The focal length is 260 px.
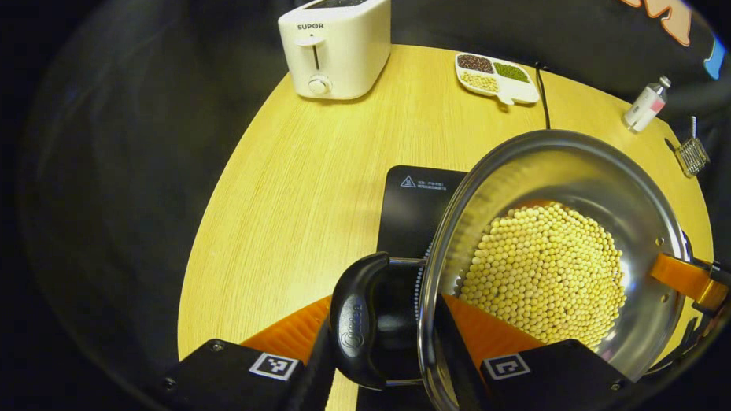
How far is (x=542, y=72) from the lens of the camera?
398 millimetres

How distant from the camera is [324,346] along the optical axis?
95mm

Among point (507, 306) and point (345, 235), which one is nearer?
point (507, 306)

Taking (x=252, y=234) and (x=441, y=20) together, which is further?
(x=441, y=20)

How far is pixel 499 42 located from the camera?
15.02 inches

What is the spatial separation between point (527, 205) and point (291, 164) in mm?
273

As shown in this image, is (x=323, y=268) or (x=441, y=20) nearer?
(x=323, y=268)

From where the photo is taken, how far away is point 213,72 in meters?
0.28

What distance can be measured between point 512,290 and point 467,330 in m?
0.10

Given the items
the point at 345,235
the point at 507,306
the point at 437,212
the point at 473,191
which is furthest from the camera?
the point at 345,235

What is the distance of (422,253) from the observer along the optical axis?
0.20 metres

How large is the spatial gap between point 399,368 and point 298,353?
0.10 meters

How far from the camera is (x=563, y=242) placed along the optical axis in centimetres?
17.3

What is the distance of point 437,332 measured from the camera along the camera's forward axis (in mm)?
105

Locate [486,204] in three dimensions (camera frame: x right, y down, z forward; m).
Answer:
(0.090, 0.000, 0.172)

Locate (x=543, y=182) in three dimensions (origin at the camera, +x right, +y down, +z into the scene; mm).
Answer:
(151, -21, 175)

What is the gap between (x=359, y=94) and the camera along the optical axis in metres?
0.34

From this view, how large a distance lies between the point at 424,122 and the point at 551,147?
0.696ft

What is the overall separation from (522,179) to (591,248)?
0.11m

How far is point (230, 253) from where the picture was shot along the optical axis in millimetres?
258

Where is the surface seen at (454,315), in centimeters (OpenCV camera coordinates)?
(4.2, 6.2, 10.8)

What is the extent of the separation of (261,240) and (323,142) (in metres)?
0.16

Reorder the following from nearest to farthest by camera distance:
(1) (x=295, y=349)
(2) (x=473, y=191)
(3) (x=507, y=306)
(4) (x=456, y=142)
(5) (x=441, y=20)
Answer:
1. (1) (x=295, y=349)
2. (2) (x=473, y=191)
3. (3) (x=507, y=306)
4. (4) (x=456, y=142)
5. (5) (x=441, y=20)
